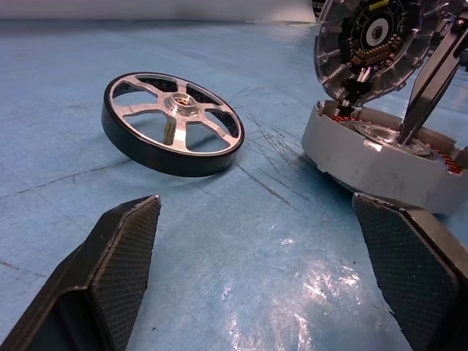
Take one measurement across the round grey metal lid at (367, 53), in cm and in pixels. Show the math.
Real span ≈ 5.5 cm
Edges: (314, 53), (426, 53)
Span in pixels = 426 − 314 = 112 px
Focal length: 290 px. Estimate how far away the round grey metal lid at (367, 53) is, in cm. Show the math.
Depth = focal length × real span ÷ span in pixels = 290 × 5.5 ÷ 112 = 14.2 cm
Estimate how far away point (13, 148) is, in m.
0.160
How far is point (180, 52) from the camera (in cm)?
40.2
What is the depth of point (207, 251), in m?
0.118
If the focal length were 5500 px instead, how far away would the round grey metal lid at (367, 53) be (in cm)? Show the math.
Depth = focal length × real span ÷ span in pixels = 5500 × 5.5 ÷ 112 = 270.1 cm
